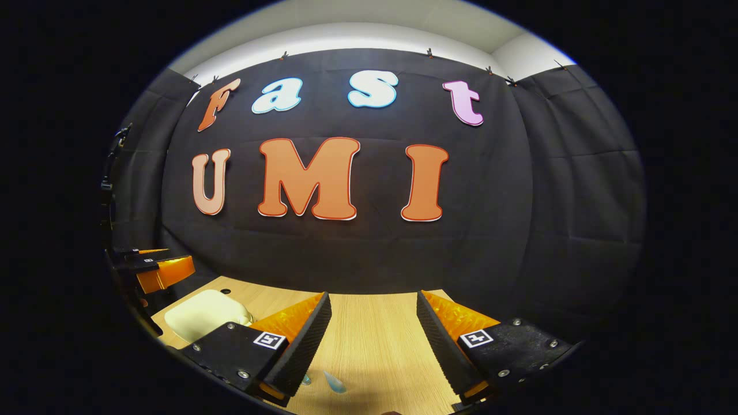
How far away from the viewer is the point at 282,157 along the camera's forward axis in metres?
0.573

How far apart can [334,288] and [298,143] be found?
0.637 meters

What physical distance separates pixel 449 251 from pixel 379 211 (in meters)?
0.343

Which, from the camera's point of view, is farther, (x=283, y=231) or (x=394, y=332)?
(x=283, y=231)

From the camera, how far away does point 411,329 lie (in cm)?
46.8

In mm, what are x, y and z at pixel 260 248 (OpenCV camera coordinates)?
(-431, 158, 641)

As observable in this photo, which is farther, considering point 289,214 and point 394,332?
point 289,214

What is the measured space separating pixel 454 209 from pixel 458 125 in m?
0.384

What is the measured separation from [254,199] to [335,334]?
59.5 cm

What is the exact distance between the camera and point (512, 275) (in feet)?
2.276

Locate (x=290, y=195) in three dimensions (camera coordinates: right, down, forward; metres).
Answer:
(-0.267, -0.070, 0.599)

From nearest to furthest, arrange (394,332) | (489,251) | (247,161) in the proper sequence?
(394,332) → (247,161) → (489,251)

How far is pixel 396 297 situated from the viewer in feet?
2.229

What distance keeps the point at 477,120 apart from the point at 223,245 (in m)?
1.270

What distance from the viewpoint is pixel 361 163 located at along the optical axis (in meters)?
0.600

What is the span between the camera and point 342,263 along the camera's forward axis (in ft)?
2.192

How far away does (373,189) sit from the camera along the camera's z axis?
0.620 meters

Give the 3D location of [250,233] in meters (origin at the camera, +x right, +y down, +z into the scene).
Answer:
(-0.466, 0.089, 0.626)

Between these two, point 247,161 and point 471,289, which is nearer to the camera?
point 247,161

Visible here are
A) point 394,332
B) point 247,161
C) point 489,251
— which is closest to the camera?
point 394,332

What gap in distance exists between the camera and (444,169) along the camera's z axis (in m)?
0.631

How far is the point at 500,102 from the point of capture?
58.3 cm

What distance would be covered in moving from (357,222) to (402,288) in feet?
1.222
